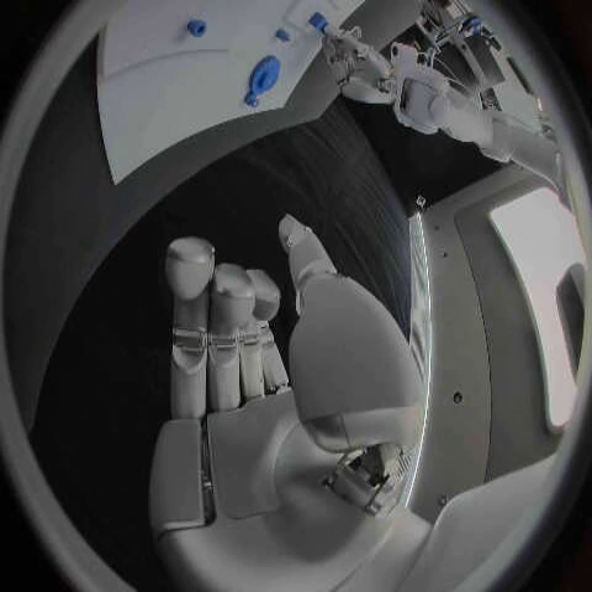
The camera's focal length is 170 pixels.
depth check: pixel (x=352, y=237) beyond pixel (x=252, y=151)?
Yes.
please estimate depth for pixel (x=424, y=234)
Roughly 1.964 m.
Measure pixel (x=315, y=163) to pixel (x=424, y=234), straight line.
Roughly 2.070 m.
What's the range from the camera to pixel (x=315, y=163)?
Roughly 1.028 m.
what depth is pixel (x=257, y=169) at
Roughly 0.728 m.
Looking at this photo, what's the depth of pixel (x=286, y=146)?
Roughly 0.894 m.
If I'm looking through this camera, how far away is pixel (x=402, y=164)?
Roughly 1.993 m.
